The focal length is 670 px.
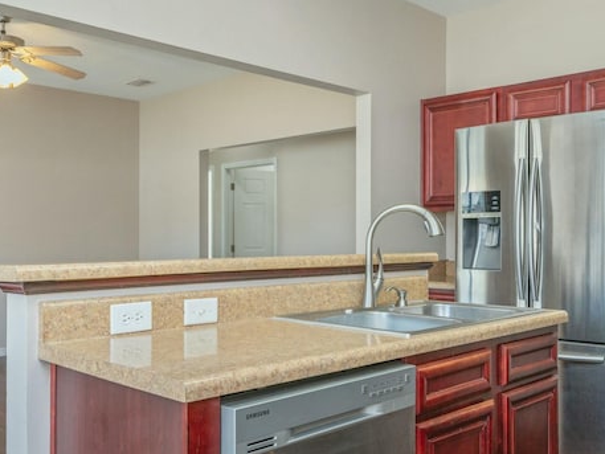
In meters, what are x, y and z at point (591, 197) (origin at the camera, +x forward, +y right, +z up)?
(3.20, 1.39, 0.14)

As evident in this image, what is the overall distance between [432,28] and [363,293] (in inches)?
112

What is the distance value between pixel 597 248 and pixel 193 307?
6.89 ft

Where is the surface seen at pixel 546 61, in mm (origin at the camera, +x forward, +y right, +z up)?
(4281, 1564, 1061)

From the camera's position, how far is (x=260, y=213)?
7001 millimetres

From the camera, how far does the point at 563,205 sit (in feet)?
10.8

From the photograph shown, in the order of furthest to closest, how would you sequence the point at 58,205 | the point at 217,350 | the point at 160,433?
the point at 58,205, the point at 217,350, the point at 160,433

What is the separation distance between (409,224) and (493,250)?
1.01 metres

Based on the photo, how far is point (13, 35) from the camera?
502 cm

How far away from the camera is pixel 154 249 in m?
7.36

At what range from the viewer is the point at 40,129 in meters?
6.74

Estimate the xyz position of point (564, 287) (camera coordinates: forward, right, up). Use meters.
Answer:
(3.27, 1.29, -0.30)

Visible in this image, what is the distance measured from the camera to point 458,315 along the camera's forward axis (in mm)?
2550

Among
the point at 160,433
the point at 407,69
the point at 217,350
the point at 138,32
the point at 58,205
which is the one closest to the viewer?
the point at 160,433

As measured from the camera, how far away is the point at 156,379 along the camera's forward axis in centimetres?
132

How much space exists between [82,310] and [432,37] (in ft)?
12.0

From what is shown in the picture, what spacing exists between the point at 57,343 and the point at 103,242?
5719 mm

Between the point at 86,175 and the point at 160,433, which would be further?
the point at 86,175

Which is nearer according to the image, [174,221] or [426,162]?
[426,162]

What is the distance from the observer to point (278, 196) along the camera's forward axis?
21.7 feet

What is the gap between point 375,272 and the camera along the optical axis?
8.45 feet

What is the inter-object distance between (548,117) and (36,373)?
300cm

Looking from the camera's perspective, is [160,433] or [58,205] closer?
[160,433]
